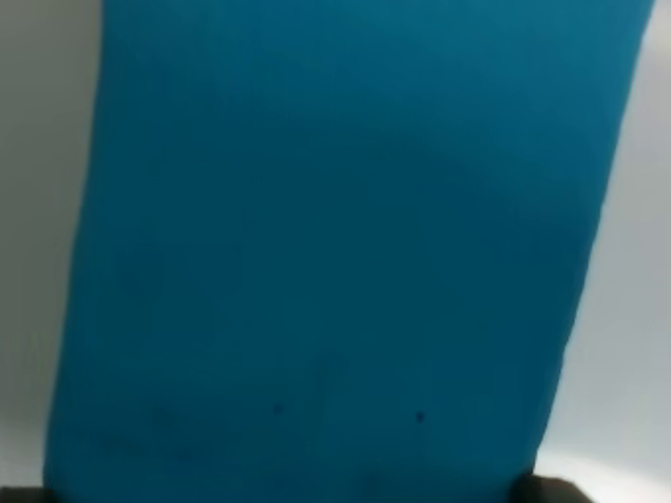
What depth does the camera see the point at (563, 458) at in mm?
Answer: I'd estimate 196 millimetres.
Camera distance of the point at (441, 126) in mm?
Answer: Close to 110 millimetres.
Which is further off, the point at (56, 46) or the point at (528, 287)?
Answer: The point at (56, 46).
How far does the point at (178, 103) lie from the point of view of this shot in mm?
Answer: 106 millimetres, roughly.
